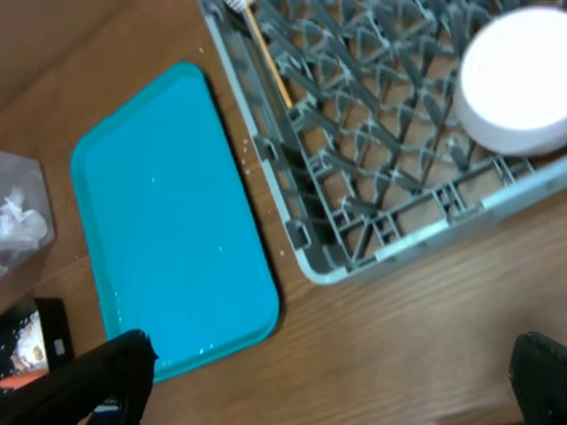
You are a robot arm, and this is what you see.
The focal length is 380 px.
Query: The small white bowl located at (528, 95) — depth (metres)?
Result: 0.293
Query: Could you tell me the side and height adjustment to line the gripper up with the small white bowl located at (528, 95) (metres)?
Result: 0.150 right, 0.031 up
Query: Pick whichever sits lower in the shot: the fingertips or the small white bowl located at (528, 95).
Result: the fingertips
